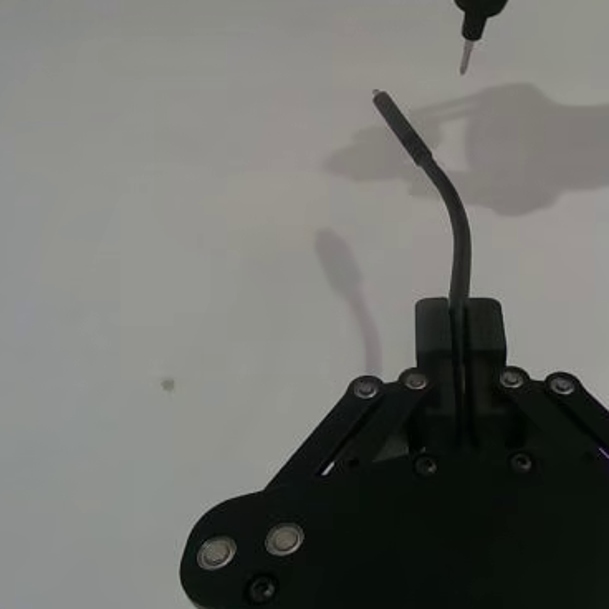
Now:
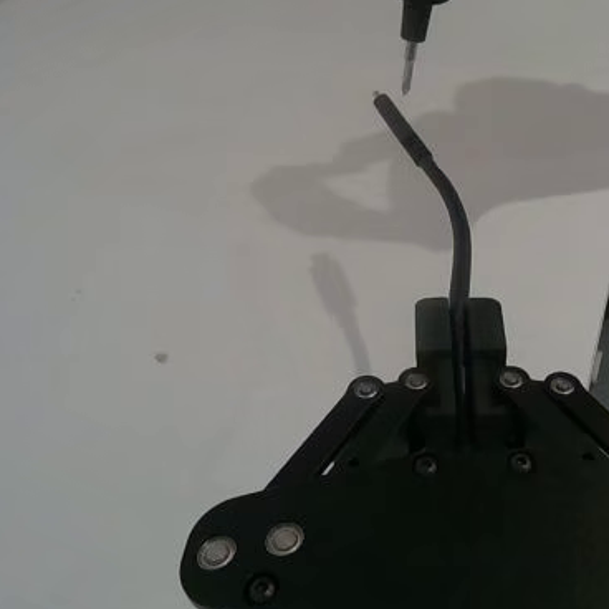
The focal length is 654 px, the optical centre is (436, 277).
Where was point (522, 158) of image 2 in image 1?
[558, 158]
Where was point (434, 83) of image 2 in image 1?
[459, 80]
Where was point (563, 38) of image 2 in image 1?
[594, 35]
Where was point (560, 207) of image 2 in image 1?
[602, 210]
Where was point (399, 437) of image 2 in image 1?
on the gripper
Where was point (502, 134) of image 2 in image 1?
[535, 133]
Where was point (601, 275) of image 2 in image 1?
out of view
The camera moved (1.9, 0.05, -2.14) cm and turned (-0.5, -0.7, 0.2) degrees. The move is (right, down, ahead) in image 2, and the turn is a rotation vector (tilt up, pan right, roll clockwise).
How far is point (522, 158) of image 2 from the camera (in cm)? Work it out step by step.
Same point in image 1: (558, 158)
Lens distortion: small
With the camera's turn undone = (558, 158) rotated by (0.5, 0.7, -0.2) degrees = (566, 151)
Disparity in x = 566 - 522 = 44 px
Pixels from centre = 566 - 436 = 130 px
Depth = (focal length * move right - pixels from centre * move ahead) / disparity = (654 * 1.9 - 130 * (-2.14)) / 44 = (1242.6 - (-278.2)) / 44 = 1520.8 / 44 = 34.6 cm
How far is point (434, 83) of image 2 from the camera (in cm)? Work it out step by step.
Same point in image 1: (459, 80)
Lens distortion: small
With the camera's turn undone = (459, 80) rotated by (0.5, 0.7, -0.2) degrees = (466, 74)
Disparity in x = 466 - 434 = 32 px
Pixels from centre = 466 - 436 = 30 px
Depth = (focal length * move right - pixels from centre * move ahead) / disparity = (654 * 1.9 - 30 * (-2.14)) / 32 = (1242.6 - (-64.2)) / 32 = 1306.8 / 32 = 40.8 cm
